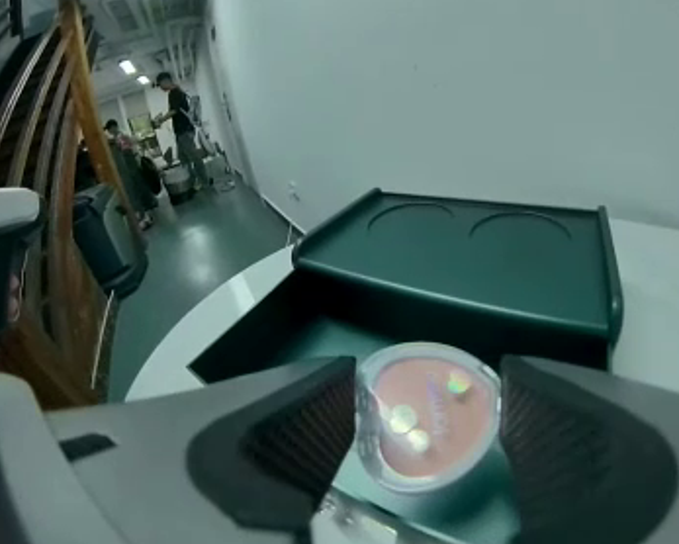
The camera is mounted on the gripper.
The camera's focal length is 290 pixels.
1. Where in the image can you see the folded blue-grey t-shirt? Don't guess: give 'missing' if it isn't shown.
missing
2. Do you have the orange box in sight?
No
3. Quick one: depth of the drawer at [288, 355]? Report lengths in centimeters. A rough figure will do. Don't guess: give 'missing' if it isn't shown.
26
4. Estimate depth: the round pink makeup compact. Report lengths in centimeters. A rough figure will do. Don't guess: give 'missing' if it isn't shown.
10
